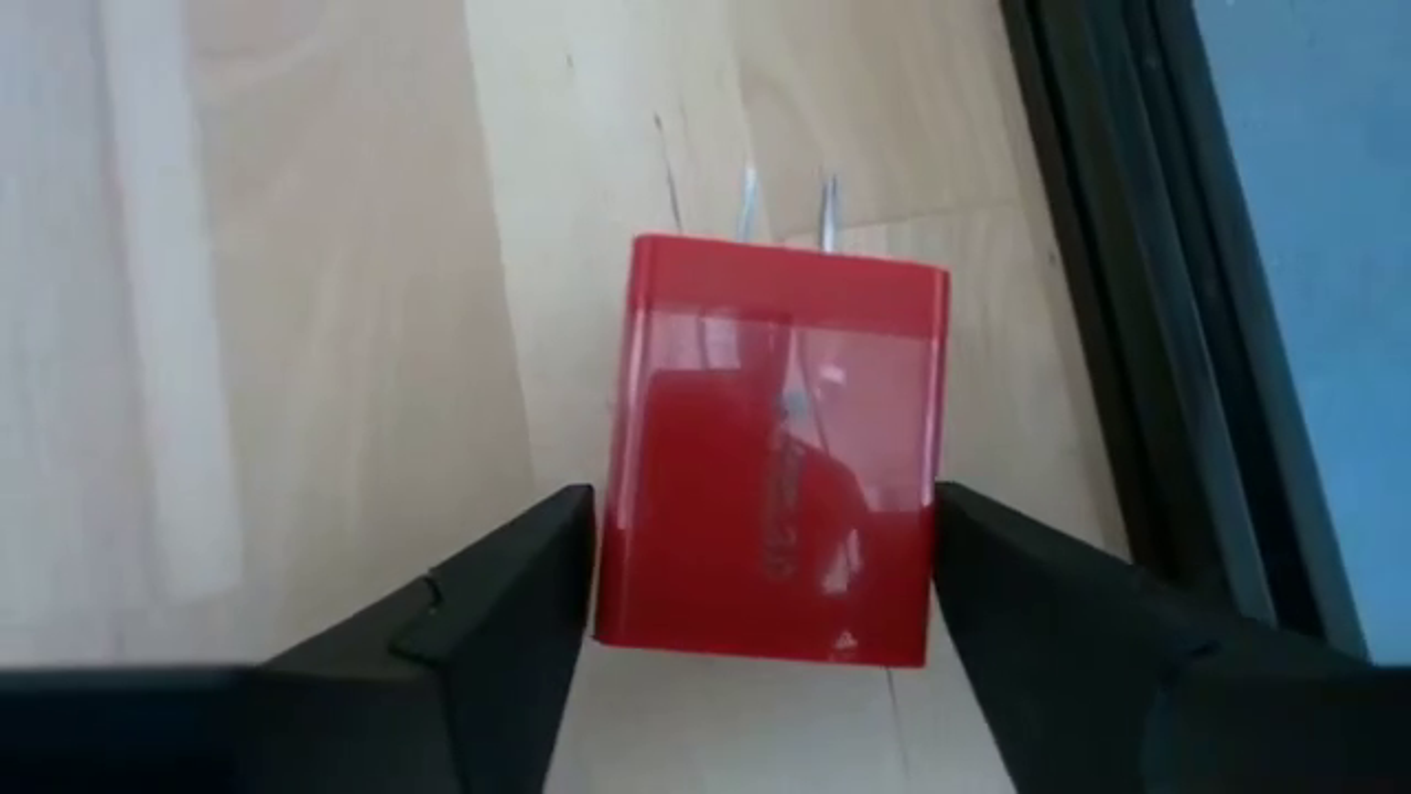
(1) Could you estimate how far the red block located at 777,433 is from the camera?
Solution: 0.094 metres
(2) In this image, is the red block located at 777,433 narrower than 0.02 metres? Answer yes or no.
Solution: no
